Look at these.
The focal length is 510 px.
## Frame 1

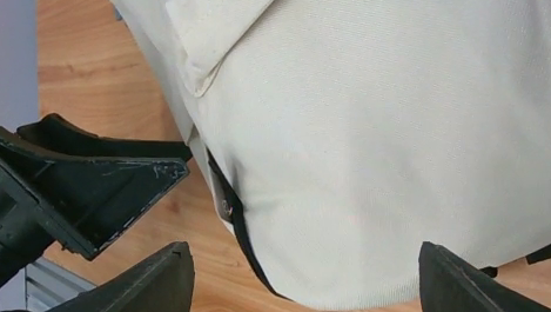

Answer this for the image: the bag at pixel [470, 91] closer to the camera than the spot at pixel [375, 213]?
Yes
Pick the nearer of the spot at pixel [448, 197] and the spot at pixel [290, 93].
The spot at pixel [448, 197]
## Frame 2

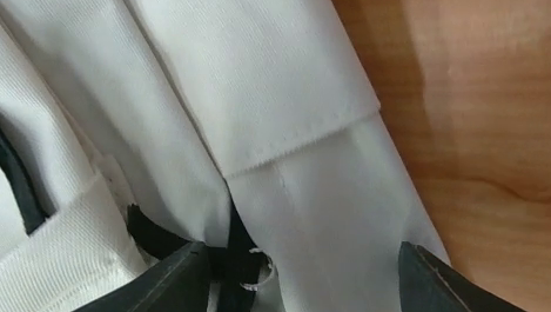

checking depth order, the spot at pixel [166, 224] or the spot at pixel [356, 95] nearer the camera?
The spot at pixel [356, 95]
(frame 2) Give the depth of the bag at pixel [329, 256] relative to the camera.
5.6 inches
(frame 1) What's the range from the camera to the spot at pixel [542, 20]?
7.0 inches
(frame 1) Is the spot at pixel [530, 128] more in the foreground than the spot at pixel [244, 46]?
Yes
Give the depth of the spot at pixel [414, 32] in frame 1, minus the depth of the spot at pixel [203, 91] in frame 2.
2.6 inches
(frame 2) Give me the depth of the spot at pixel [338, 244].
5.6 inches
